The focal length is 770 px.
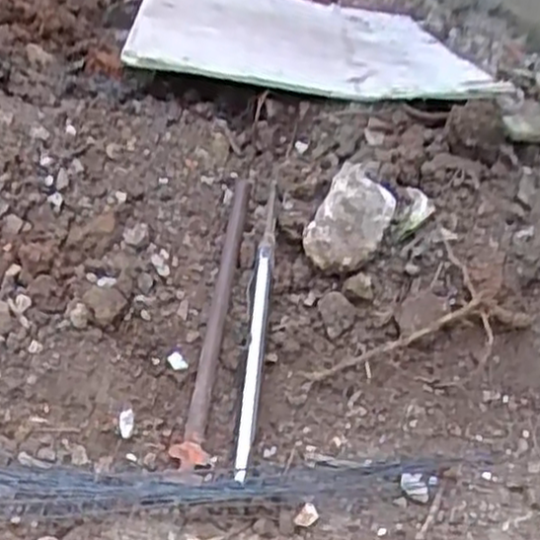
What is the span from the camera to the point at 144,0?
1.53 m

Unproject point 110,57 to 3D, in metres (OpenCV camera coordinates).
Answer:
(-0.272, -0.360, 1.350)

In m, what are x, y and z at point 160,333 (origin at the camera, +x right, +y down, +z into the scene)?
(-0.141, 0.081, 0.995)

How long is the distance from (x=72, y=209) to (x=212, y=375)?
28.7cm

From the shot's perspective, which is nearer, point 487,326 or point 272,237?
point 487,326

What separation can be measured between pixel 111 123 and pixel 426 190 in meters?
0.47

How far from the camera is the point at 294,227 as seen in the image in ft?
3.52

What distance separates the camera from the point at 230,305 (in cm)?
102.2

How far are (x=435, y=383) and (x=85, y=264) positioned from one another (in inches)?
19.08

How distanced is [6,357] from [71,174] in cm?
26.1

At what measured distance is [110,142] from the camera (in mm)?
1104

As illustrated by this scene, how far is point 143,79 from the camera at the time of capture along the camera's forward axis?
1258 millimetres

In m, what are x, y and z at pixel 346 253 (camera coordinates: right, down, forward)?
(0.100, -0.022, 1.022)

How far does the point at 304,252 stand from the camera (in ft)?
3.44

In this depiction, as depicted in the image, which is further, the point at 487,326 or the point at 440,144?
the point at 440,144

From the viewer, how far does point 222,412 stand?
967mm

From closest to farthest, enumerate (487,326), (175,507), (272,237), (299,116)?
(175,507)
(487,326)
(272,237)
(299,116)

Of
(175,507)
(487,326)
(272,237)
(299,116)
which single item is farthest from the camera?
(299,116)

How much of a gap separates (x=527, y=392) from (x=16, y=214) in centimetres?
70.5

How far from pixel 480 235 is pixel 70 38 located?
76.9 centimetres

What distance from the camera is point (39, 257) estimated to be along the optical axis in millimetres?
994

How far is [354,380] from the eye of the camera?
100.0 cm
